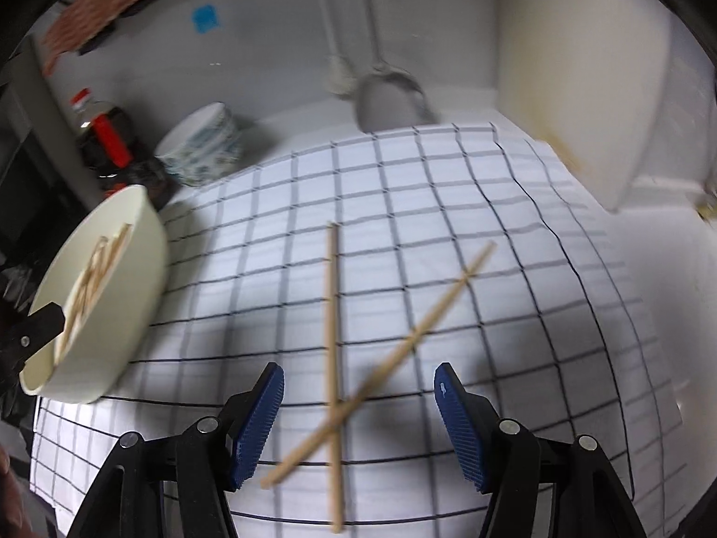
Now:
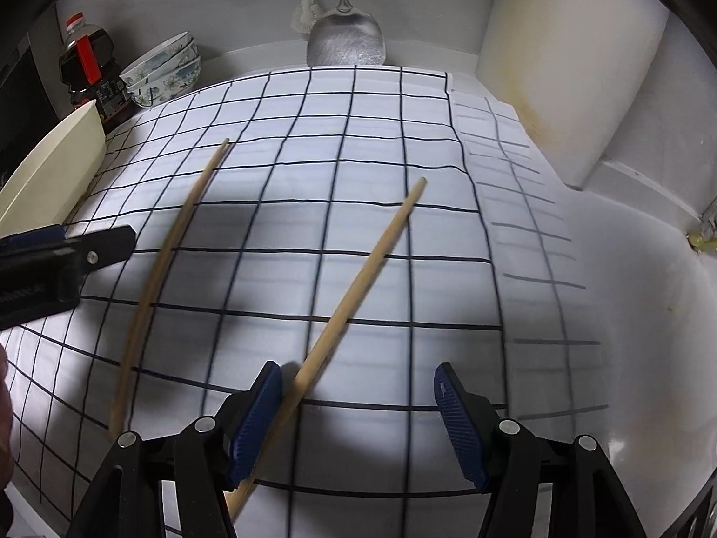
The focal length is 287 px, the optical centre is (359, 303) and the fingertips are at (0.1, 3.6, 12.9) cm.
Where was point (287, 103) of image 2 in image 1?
[367, 175]
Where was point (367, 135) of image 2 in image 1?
[459, 204]
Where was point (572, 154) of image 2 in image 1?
[609, 183]
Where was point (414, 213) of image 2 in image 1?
[530, 277]
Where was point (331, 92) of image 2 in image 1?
[403, 159]
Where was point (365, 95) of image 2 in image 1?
[434, 158]
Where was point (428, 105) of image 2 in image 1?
[490, 162]
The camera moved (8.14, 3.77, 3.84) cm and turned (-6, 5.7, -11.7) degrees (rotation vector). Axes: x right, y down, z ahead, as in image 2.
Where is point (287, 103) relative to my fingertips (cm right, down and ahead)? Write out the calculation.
Same point in image 1: (367, 175)
Lens distortion: too large to triangulate
Estimated depth ≈ 22.6 cm
Right of the camera ≈ -7.0 cm
Down from the camera ≈ -19.6 cm
Offset = (right, down, depth) - fingertips = (-7.0, -19.6, 22.6) - (0.1, 3.6, 12.9) = (-7.1, -23.2, 9.7) cm
Between the fingers? no
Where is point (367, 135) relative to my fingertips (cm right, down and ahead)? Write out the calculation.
Same point in image 1: (459, 204)
Lens distortion: too large to triangulate
Estimated depth ≈ 20.2 cm
Right of the camera ≈ 0.6 cm
Down from the camera ≈ -13.5 cm
Offset = (right, down, depth) - fingertips = (0.6, -13.5, 20.2) - (0.1, 3.6, 12.9) = (0.5, -17.1, 7.3) cm
Between the fingers? no
